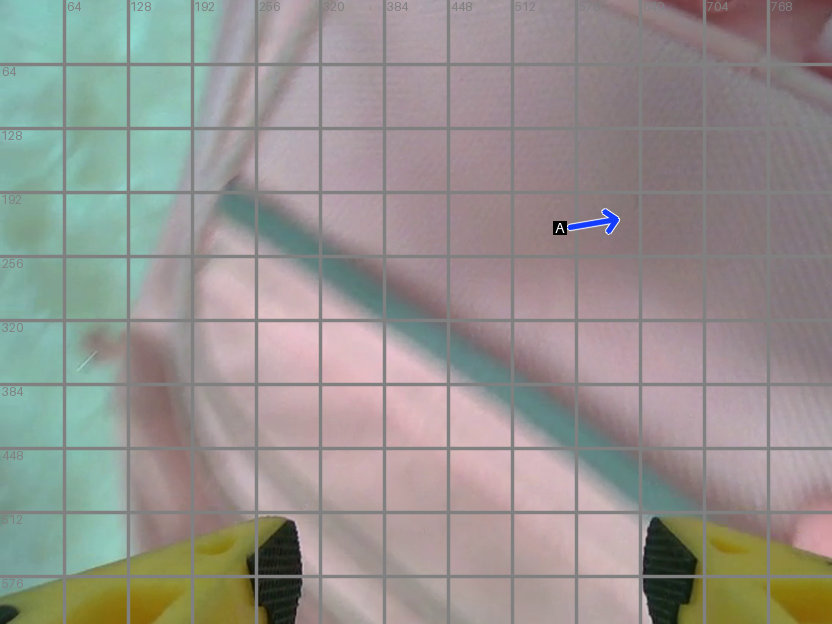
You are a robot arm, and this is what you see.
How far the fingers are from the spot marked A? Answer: 7.7 centimetres.
